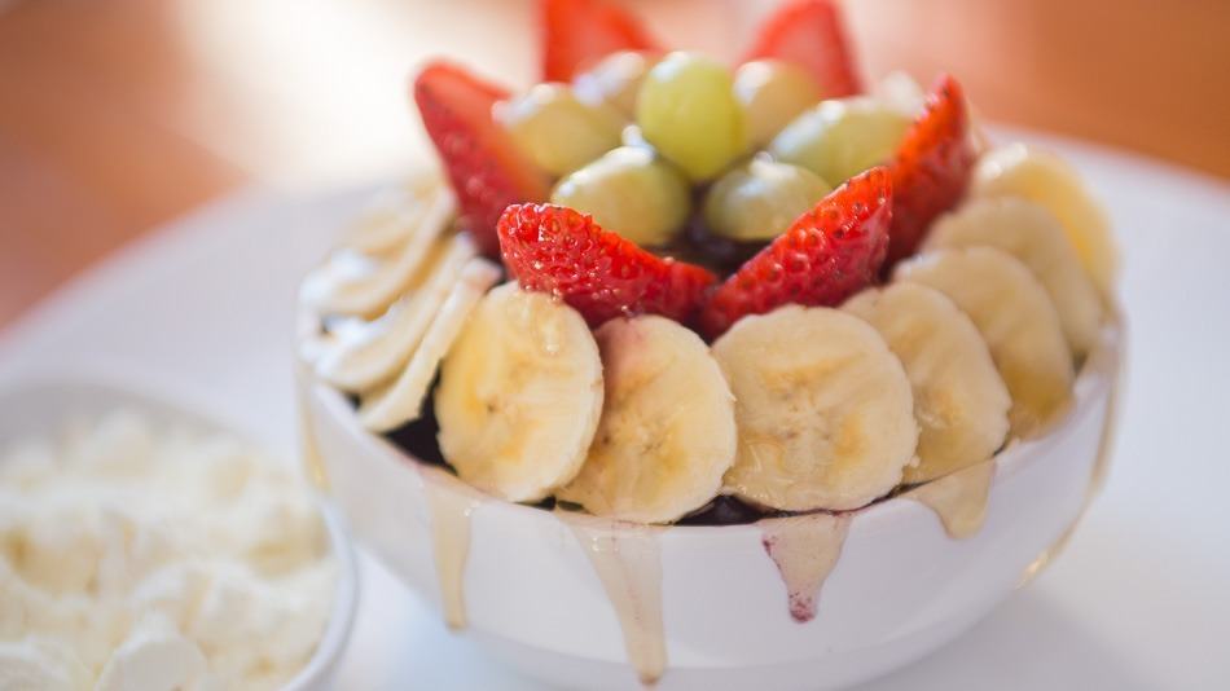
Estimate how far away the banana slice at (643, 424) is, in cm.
31.0
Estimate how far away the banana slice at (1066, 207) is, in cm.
36.3
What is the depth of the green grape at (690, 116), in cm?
34.4
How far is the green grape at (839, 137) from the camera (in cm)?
34.6
